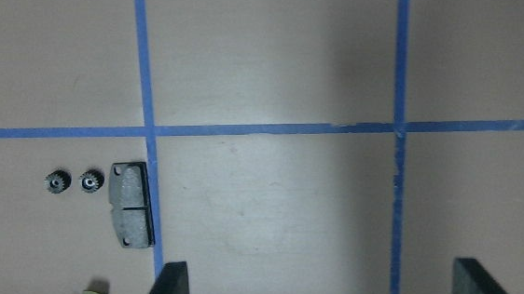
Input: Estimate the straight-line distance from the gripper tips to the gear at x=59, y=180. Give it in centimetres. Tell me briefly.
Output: The gear at x=59, y=180 sits 35.7 centimetres from the gripper's fingertips.
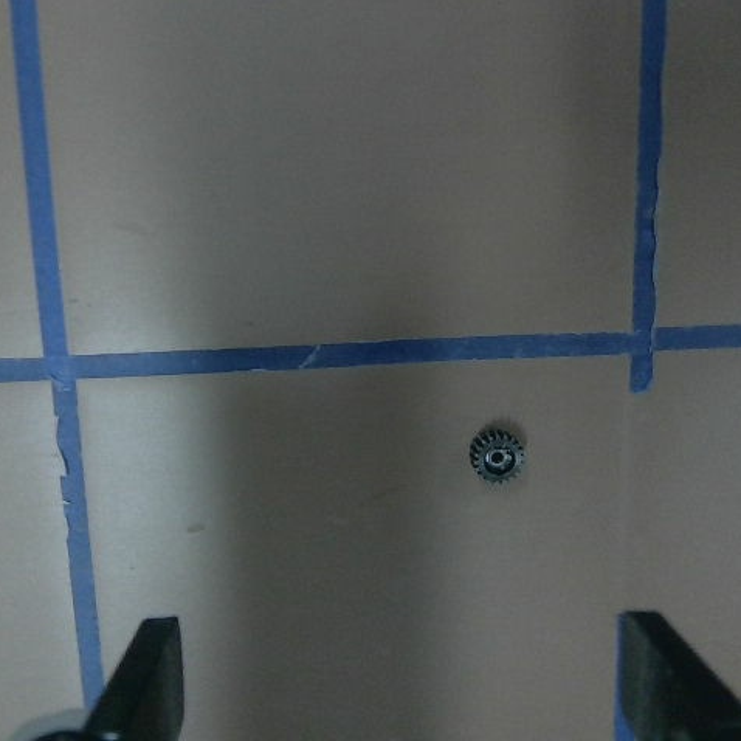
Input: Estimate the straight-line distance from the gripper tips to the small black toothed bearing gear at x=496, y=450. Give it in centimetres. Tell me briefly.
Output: The small black toothed bearing gear at x=496, y=450 sits 15.7 centimetres from the gripper's fingertips.
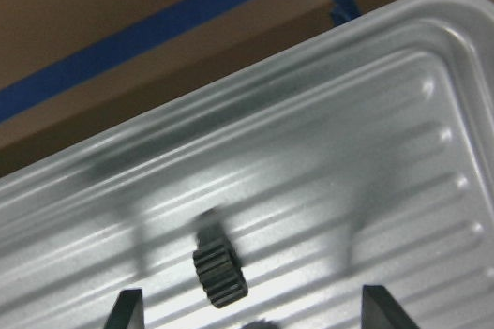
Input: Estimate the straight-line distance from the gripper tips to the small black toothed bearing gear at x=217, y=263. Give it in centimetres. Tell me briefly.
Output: The small black toothed bearing gear at x=217, y=263 sits 2.5 centimetres from the gripper's fingertips.
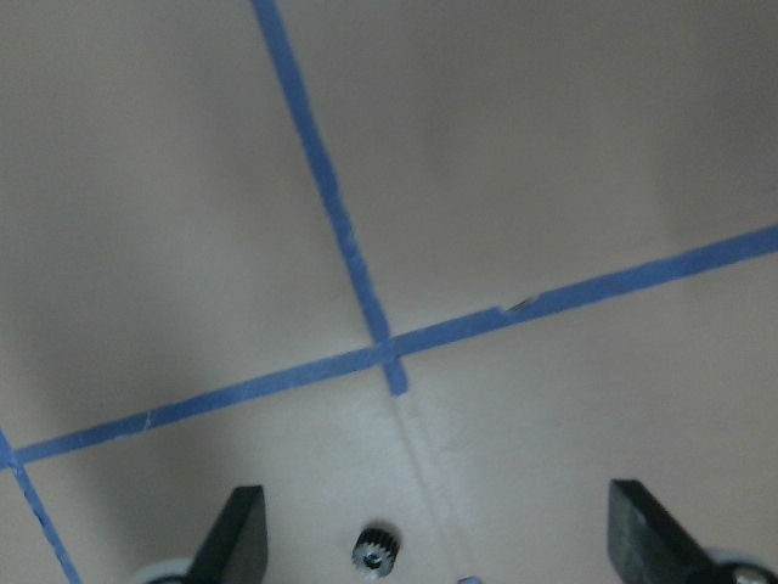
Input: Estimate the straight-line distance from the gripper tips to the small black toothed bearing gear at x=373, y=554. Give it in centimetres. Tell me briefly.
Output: The small black toothed bearing gear at x=373, y=554 sits 14.7 centimetres from the gripper's fingertips.
